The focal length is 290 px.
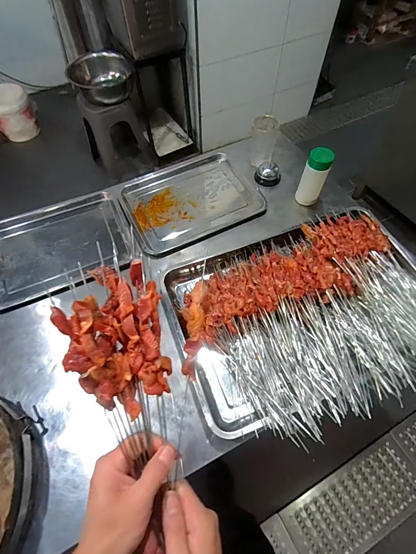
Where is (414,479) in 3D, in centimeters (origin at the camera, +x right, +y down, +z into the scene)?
(81.3, 79.9, 114.0)

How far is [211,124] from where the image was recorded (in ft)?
6.451

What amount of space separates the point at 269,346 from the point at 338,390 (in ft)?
0.495

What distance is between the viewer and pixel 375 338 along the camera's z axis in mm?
607

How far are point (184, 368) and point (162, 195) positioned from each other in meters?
0.685

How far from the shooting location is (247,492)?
114.7 centimetres

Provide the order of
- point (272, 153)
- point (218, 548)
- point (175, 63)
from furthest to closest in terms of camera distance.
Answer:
1. point (175, 63)
2. point (272, 153)
3. point (218, 548)

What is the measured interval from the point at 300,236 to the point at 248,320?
0.257 metres

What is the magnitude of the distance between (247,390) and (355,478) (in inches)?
37.09

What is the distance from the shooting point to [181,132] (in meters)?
1.998

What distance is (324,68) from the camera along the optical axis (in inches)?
81.30

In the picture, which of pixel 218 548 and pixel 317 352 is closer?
pixel 218 548

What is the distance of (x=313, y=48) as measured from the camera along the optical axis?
1759mm

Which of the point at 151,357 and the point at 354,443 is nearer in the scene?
the point at 151,357

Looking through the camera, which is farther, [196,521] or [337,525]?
[337,525]

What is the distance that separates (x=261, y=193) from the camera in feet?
2.892

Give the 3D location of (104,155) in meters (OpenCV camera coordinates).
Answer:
(-0.719, -0.848, 2.015)

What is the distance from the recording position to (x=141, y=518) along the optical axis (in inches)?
10.18

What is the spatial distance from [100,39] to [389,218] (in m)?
2.043

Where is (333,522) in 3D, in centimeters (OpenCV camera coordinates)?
(46.5, 91.4, 107.8)

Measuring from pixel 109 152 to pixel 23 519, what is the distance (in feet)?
6.547

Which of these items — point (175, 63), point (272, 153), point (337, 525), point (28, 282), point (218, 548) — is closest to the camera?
point (218, 548)

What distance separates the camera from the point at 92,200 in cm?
86.7
